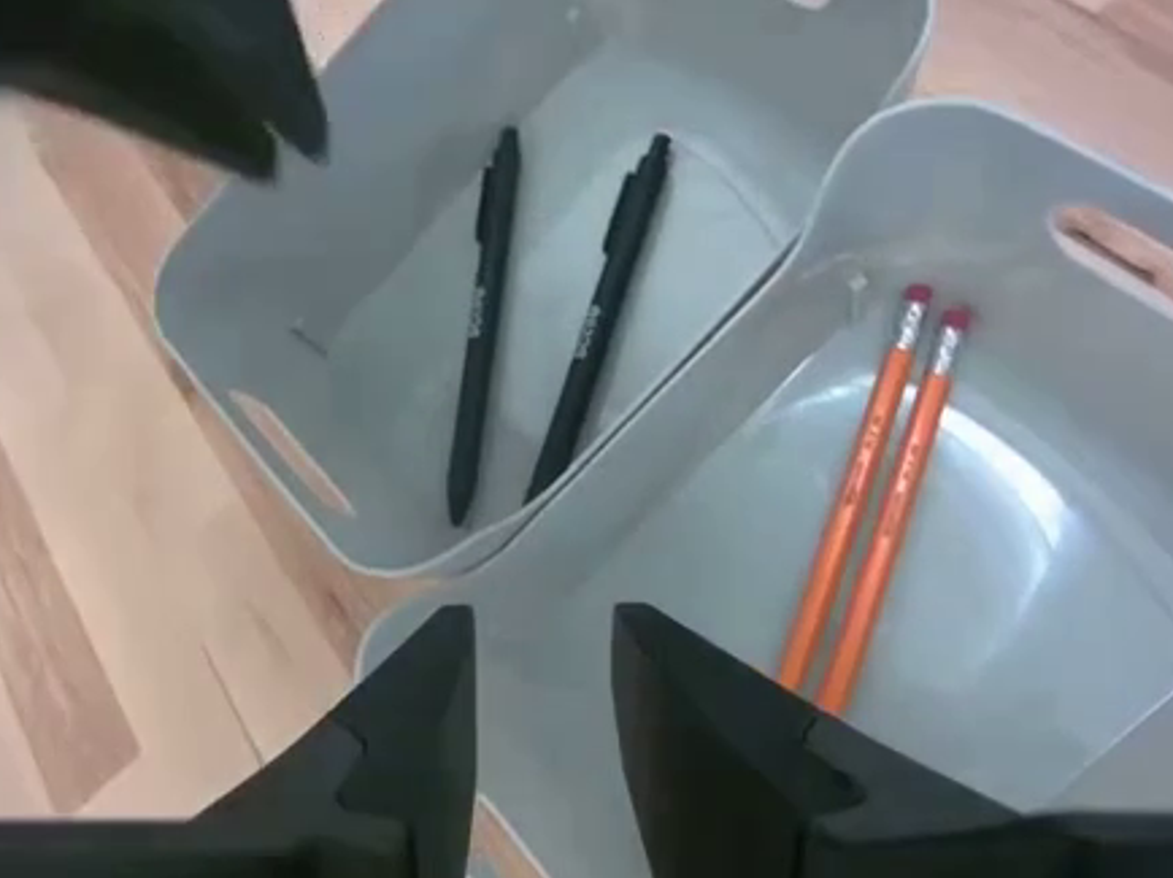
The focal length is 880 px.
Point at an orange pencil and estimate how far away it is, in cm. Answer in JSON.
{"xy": [885, 541], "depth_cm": 23.5}
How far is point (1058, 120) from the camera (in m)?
0.251
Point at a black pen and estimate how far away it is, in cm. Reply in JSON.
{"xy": [495, 217], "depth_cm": 30.8}
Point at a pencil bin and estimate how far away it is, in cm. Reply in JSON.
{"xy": [314, 279], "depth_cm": 30.9}
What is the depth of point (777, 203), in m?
0.276
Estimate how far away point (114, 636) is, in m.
0.346
